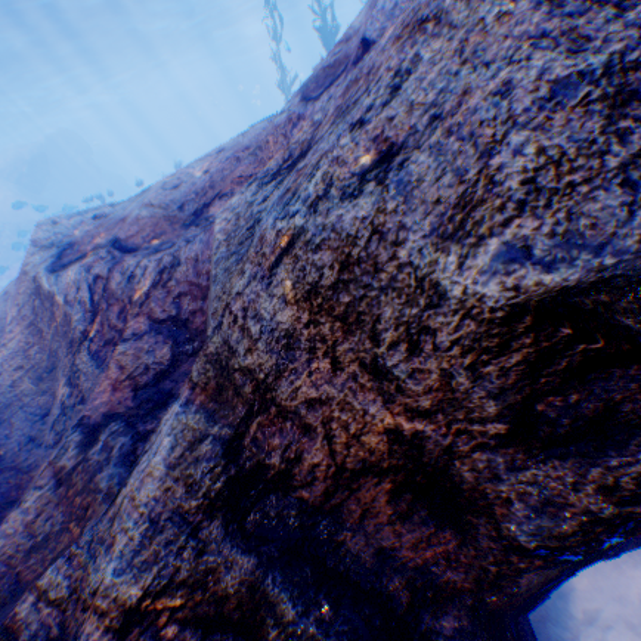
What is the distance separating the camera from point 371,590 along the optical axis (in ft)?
6.40

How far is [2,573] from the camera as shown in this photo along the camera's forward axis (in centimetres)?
242

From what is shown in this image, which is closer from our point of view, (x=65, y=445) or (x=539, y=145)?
(x=539, y=145)

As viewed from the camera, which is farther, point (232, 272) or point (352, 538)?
point (232, 272)

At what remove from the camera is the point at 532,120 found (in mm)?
1601

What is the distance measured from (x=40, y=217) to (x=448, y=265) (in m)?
35.6

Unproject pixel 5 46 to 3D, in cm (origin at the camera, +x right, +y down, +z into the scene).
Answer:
(-1770, -1525, 2577)

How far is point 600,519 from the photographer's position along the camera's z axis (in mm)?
1653

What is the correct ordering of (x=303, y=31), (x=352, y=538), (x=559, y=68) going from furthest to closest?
(x=303, y=31)
(x=352, y=538)
(x=559, y=68)

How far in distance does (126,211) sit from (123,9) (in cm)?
2990

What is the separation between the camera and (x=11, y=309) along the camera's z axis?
5.08 metres

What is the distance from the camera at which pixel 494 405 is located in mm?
1569

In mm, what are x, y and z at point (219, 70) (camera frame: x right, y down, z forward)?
(-14291, -33999, 66514)

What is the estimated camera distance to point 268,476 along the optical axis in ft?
6.61

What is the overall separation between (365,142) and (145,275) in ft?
7.92

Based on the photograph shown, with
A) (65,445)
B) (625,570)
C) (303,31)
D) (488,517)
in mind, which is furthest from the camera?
(303,31)

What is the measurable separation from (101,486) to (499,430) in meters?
2.24

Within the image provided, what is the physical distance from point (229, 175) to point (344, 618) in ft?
12.7

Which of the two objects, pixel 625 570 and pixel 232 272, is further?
pixel 625 570

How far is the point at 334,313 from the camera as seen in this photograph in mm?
1749

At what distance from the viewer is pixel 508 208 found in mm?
1526

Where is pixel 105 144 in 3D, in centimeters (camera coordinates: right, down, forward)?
(-2844, -2300, 6107)

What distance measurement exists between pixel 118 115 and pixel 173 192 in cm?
8120
